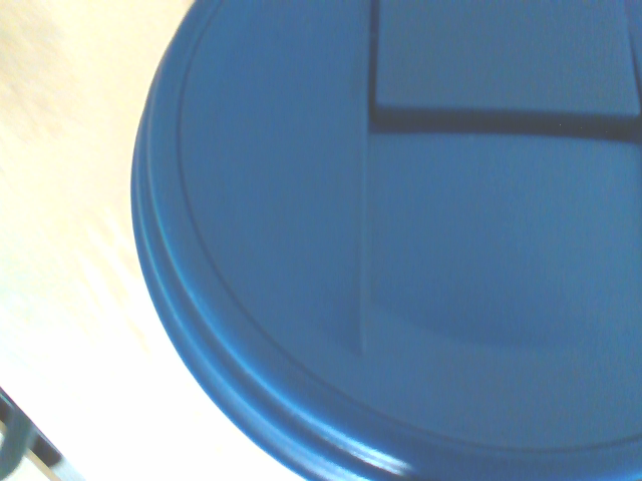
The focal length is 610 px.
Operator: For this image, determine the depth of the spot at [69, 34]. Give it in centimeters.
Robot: Approximately 30 cm
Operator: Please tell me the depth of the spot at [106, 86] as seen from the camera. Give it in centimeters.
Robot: Approximately 31 cm
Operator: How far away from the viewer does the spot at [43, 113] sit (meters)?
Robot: Approximately 0.32 m
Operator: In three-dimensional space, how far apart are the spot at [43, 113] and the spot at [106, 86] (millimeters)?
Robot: Approximately 37 mm
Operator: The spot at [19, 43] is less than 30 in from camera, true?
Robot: Yes
